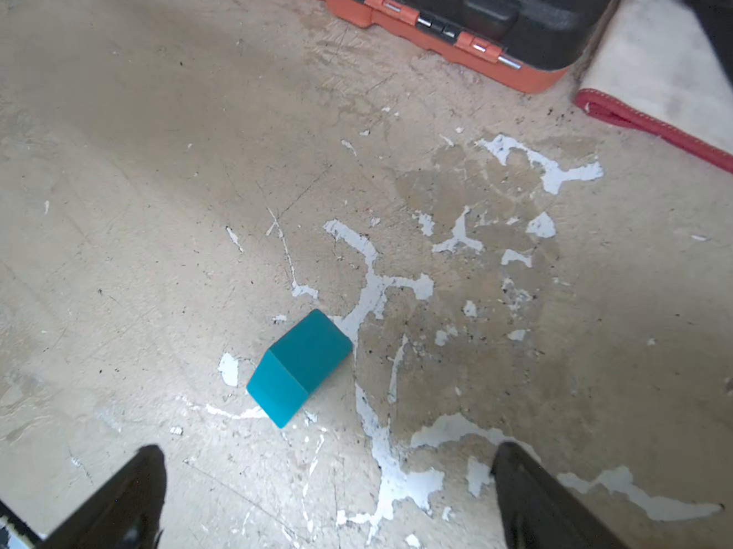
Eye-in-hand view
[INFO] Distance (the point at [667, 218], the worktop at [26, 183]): 395 mm
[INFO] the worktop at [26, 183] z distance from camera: 230 mm
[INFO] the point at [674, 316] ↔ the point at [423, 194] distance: 140 mm
